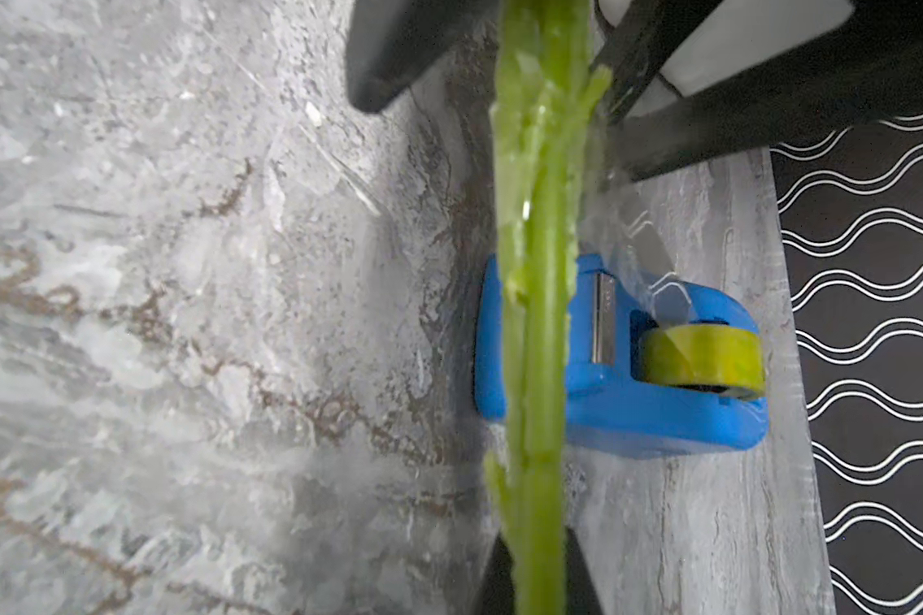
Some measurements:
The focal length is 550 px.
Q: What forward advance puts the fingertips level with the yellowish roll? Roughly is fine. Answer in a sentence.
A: Measured along the approach axis, the fingertips are short of the yellowish roll by 85 mm.
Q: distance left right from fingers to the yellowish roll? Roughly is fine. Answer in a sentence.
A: Taken left-right from the claw, the yellowish roll is located 52 mm right.
